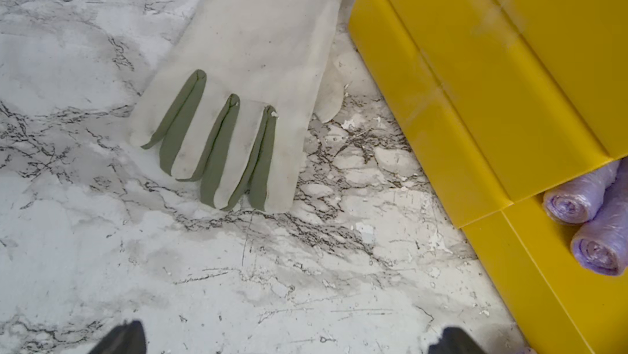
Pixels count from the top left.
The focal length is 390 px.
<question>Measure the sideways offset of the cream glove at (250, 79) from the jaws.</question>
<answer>Left 1.1 in.</answer>
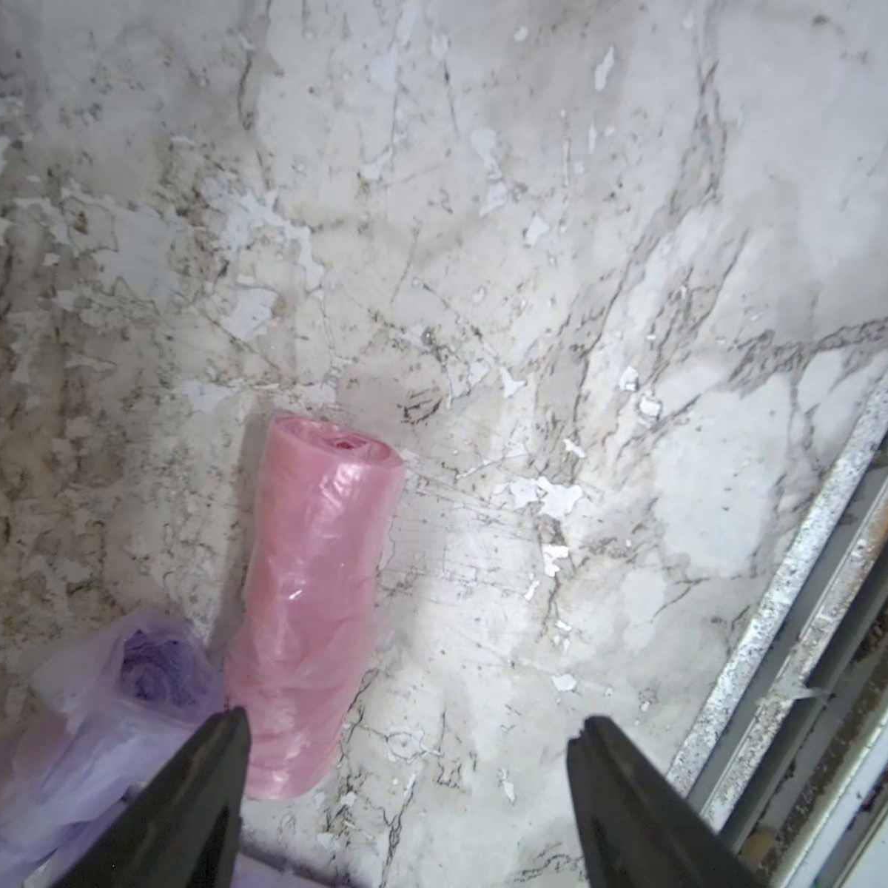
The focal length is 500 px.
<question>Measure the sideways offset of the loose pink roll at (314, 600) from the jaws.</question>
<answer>Left 0.9 in.</answer>
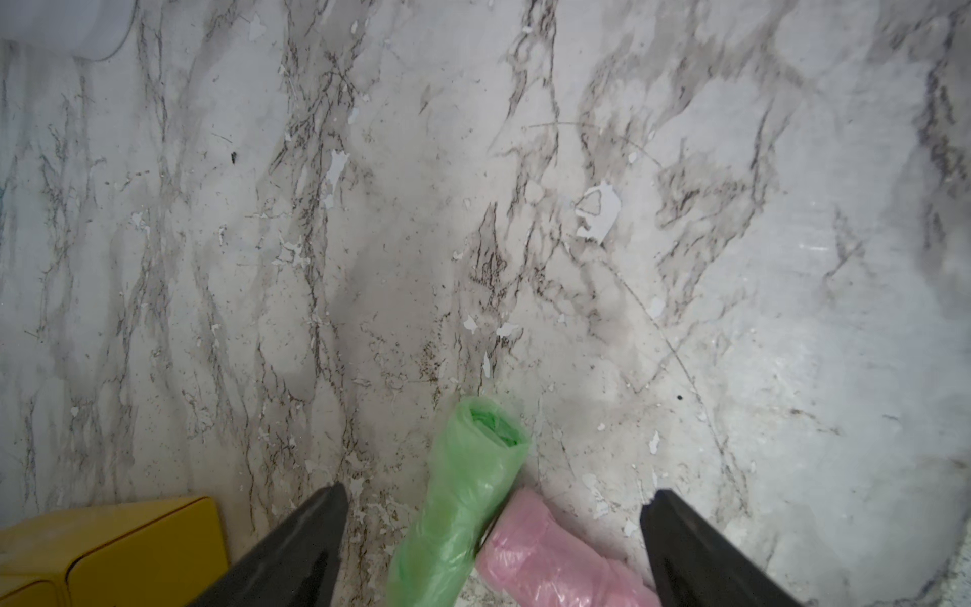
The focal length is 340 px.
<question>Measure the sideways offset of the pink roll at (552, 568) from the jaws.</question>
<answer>Right 1.1 in.</answer>
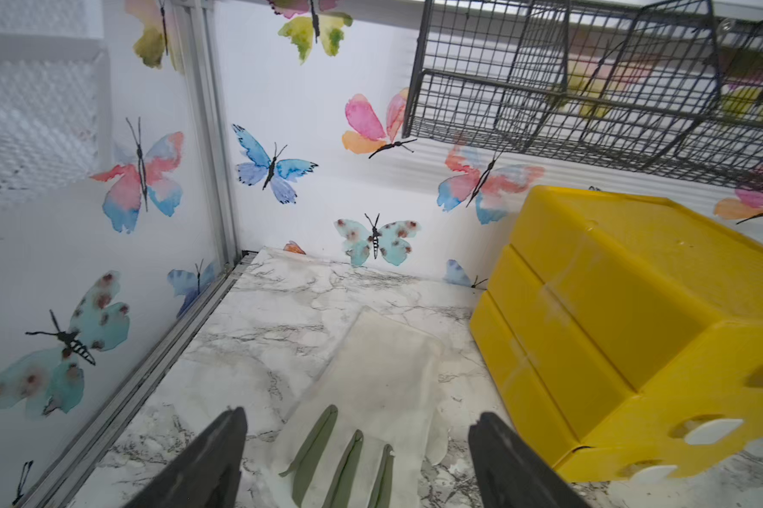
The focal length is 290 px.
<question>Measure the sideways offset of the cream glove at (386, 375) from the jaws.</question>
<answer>Right 1.5 in.</answer>
